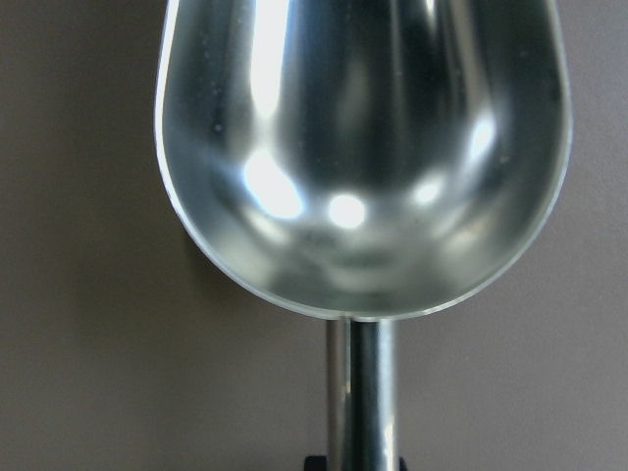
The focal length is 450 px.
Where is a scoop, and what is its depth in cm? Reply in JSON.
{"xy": [363, 154], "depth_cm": 13.1}
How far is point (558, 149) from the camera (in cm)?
12.2
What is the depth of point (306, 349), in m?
0.159
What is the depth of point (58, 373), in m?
0.156
